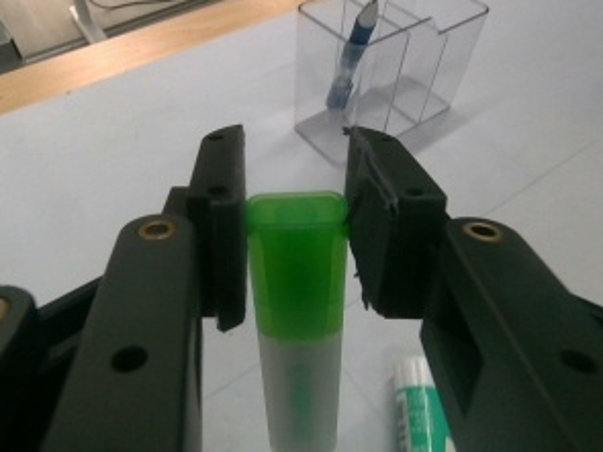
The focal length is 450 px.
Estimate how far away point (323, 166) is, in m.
0.33
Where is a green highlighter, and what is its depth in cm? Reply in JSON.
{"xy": [297, 230], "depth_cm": 9.9}
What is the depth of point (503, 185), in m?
0.32
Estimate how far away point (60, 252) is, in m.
0.29
